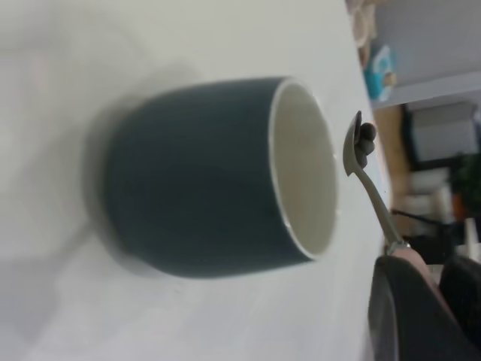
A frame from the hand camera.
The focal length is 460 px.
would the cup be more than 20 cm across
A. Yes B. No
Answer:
B. No
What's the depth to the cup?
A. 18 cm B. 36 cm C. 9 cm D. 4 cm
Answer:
A. 18 cm
